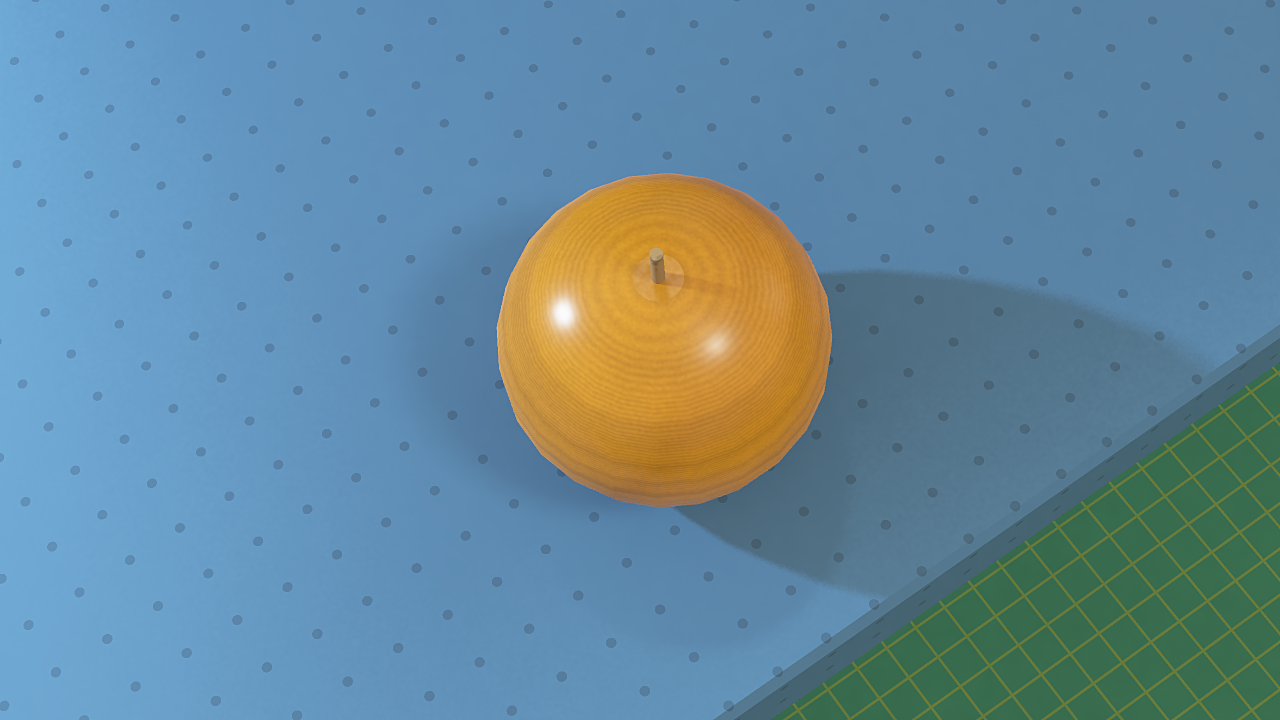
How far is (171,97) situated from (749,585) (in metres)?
0.171

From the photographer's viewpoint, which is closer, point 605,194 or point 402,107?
point 605,194

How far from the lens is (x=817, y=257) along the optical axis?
430 millimetres

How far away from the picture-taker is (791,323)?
1.215 feet

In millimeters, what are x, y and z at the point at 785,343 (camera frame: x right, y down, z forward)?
(27, -3, 369)

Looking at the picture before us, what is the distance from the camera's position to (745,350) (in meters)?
0.364

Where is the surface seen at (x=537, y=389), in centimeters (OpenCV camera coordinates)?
(-1.9, 0.5, 37.3)

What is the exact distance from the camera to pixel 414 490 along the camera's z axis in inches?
16.33

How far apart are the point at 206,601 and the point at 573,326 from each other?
0.103m

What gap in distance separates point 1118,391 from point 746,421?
9.2 centimetres

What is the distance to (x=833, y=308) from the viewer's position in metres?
0.425

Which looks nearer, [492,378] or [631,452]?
[631,452]

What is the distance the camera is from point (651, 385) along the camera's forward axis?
1.187ft

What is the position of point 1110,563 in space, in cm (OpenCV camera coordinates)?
(24.8, 10.7, 106.6)

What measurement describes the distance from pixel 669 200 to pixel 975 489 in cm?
9.1

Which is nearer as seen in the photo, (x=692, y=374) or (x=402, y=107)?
(x=692, y=374)

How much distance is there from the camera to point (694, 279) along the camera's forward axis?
0.364m

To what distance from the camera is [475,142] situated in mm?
444

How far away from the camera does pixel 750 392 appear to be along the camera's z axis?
36.6 cm

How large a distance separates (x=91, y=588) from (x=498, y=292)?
0.340ft

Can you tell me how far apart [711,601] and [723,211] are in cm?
8.1
